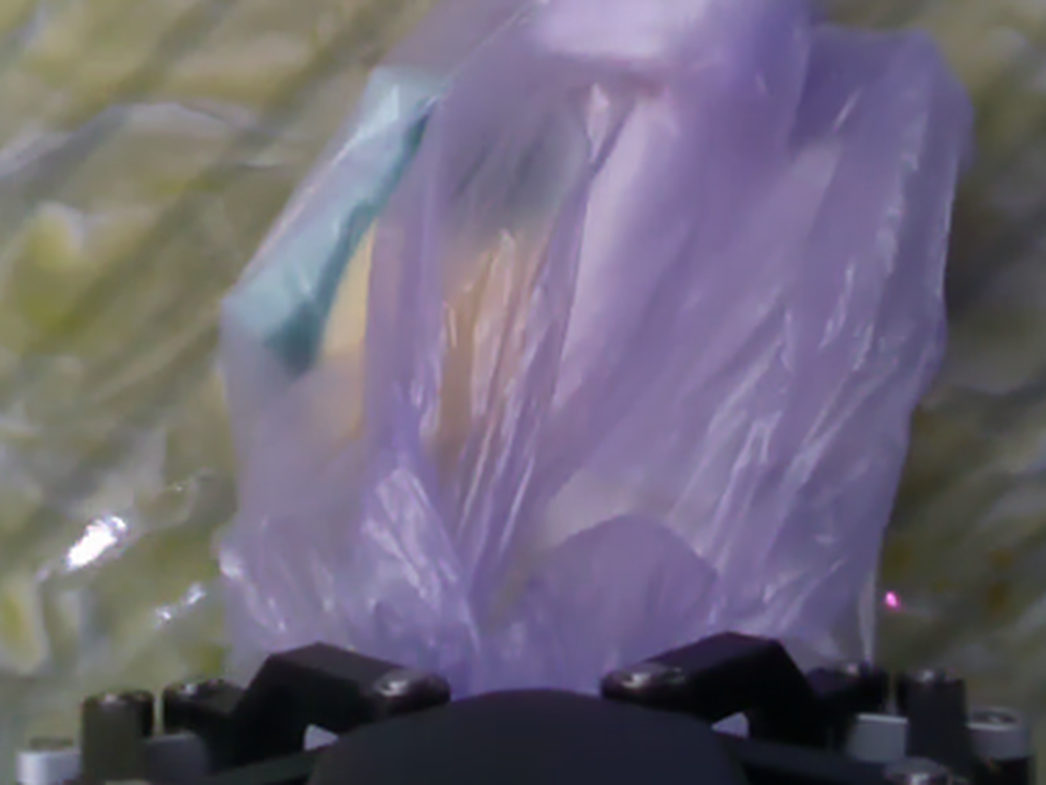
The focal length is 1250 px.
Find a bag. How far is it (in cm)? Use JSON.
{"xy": [721, 299], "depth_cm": 31.2}
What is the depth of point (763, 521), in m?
0.291
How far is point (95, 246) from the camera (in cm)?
42.8
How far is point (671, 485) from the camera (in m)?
0.303
